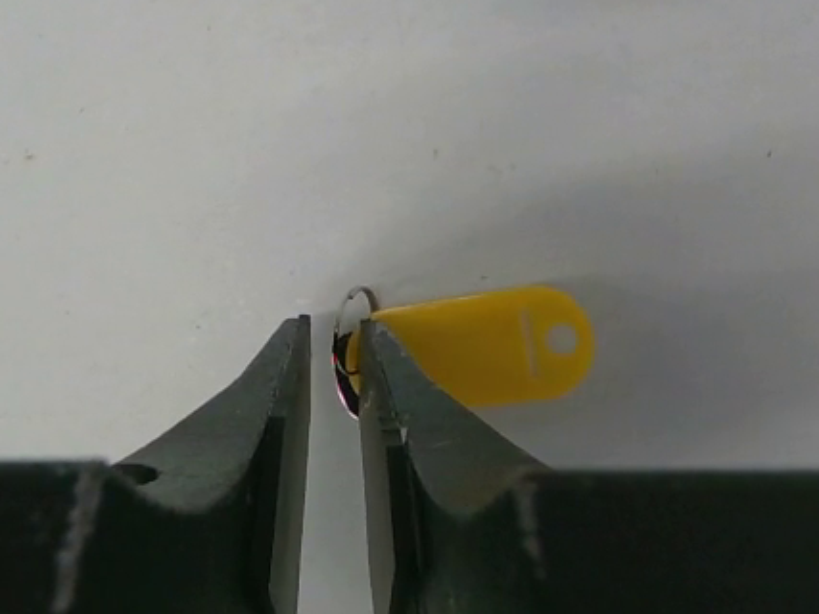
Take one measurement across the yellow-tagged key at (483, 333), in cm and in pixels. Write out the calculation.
Physical size ≈ 2.2 cm
Opposite edges: (478, 295), (493, 403)
Size in the image = √((493 - 478)² + (403 - 295)²) = 109 px
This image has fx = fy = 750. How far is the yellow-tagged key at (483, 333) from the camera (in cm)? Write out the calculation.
Depth = focal length × physical size / size in the image = 750 × 2.2 / 109 = 15.1 cm
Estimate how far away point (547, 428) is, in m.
0.153
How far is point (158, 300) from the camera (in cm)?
16.5
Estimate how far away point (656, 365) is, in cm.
15.1
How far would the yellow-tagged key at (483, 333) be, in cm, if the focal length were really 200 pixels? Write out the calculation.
Depth = focal length × physical size / size in the image = 200 × 2.2 / 109 = 4.0 cm
